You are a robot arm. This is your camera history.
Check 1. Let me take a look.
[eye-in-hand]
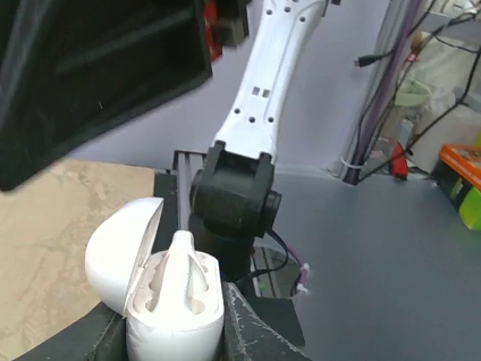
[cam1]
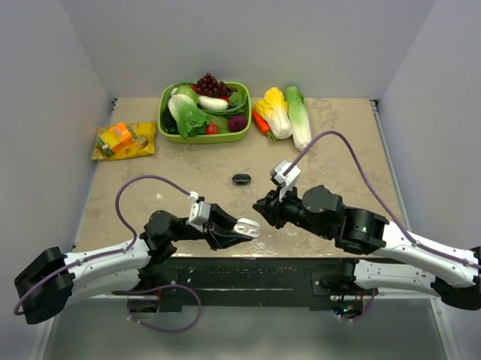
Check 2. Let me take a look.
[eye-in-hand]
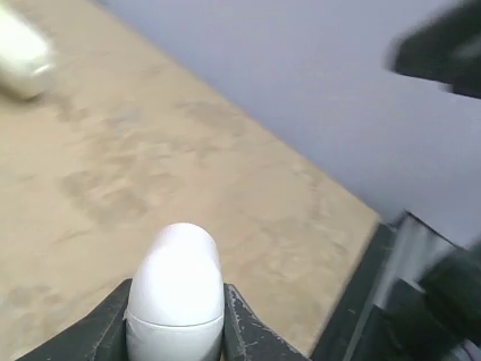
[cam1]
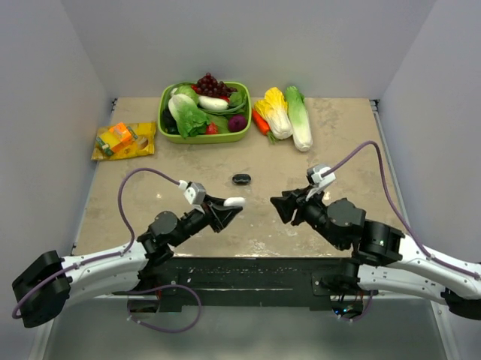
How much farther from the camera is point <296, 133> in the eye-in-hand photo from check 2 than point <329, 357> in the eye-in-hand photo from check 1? 332 millimeters
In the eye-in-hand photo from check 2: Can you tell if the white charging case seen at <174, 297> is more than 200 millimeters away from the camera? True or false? false
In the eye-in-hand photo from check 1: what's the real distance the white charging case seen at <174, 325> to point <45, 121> roughly 70 millimeters
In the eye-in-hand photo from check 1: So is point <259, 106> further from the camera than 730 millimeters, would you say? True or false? false
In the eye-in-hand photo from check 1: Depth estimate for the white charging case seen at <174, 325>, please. roughly 96 millimeters
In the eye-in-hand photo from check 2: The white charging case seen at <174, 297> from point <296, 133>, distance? roughly 677 millimeters
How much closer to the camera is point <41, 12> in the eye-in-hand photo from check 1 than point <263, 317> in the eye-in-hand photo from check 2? 307 millimeters
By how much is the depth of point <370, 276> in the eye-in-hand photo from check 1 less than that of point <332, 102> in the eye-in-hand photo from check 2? 155 millimeters
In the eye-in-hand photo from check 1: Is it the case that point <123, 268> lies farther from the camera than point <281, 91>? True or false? false
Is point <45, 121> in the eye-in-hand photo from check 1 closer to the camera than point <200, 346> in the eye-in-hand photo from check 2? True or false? false
